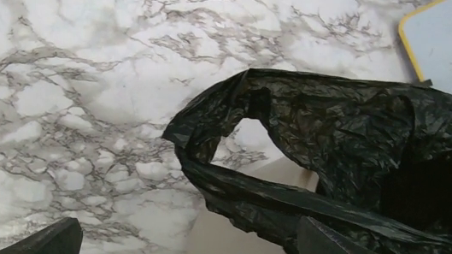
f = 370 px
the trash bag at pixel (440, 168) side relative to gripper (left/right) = right
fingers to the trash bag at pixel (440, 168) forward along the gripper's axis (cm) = 10.0
